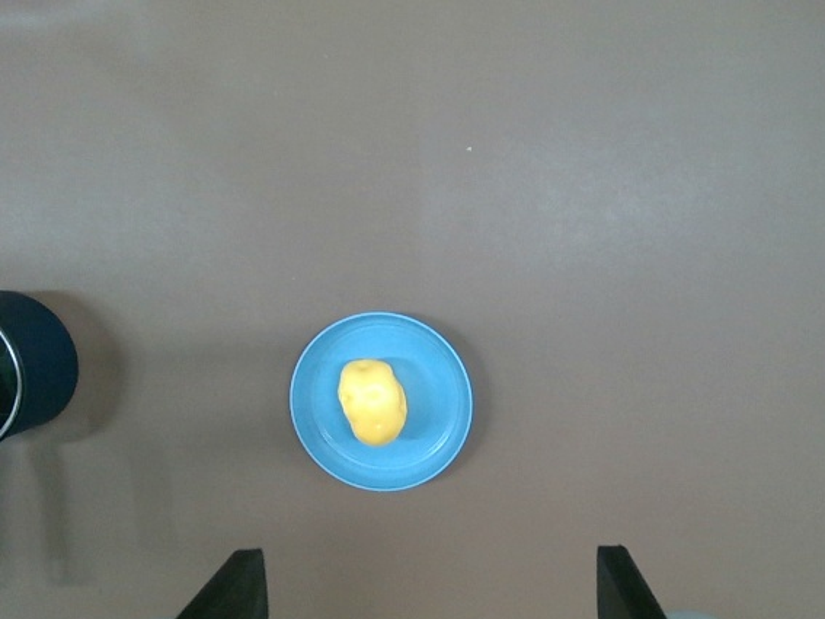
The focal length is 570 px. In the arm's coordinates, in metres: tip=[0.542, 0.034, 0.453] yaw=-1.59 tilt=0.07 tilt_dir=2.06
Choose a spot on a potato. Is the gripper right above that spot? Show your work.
Potato: pixel (373, 401)
Where the gripper would land: (481, 343)
Offset right in the image: about -0.106 m
Offset up in the image: about -0.049 m
Image right, in the arm's axes = (cos(yaw), sin(yaw)) = (cos(-1.59), sin(-1.59)) = (-0.019, -1.000)
Image up, in the arm's axes = (-sin(yaw), cos(yaw)) = (1.000, -0.019)
Move = offset right * image right + offset up * image up = -0.106 * (-0.019, -1.000) + (-0.049) * (1.000, -0.019) = (-0.047, 0.107) m
Goal = tip + move = (0.542, 0.034) + (-0.047, 0.107) = (0.495, 0.141) m
Distance to move = sqrt((-0.047)^2 + 0.107^2) = 0.117 m
Lined up (within 0.02 m)? 0.117 >= 0.02, so no
